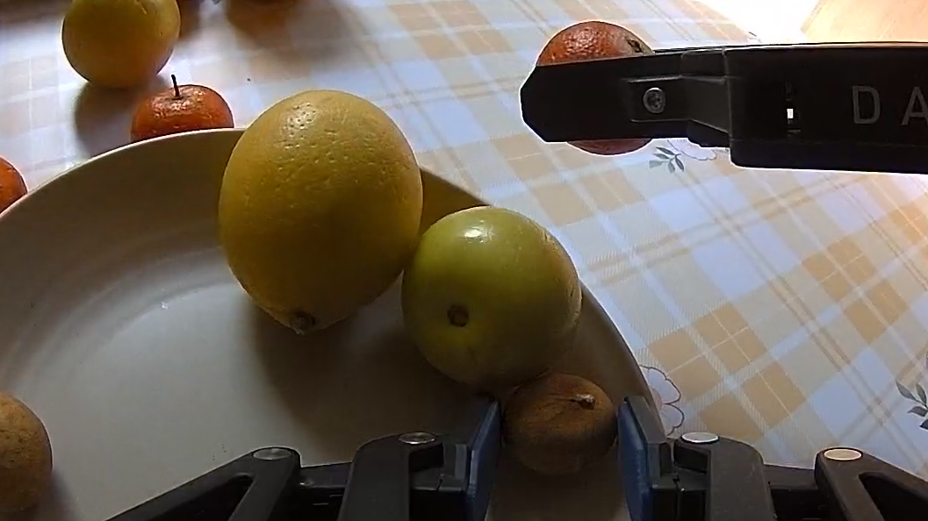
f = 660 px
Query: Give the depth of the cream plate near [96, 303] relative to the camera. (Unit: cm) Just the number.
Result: 14.9
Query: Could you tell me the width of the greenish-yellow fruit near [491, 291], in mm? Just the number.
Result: 44
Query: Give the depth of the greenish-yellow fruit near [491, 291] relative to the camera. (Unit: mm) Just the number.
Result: 150
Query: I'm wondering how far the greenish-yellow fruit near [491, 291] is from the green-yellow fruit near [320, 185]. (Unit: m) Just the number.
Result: 0.046
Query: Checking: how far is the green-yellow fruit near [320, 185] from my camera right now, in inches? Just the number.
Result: 5.6
